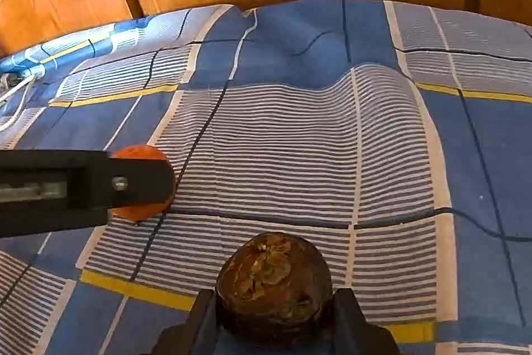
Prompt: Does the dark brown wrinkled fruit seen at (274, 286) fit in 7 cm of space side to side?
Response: Yes.

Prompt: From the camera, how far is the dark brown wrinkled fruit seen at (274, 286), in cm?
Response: Approximately 11.1 cm.

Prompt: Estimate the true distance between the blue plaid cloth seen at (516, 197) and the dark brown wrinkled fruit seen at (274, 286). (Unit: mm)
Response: Approximately 124 mm.

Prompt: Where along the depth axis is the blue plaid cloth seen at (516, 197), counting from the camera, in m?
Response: Approximately 0.137 m.

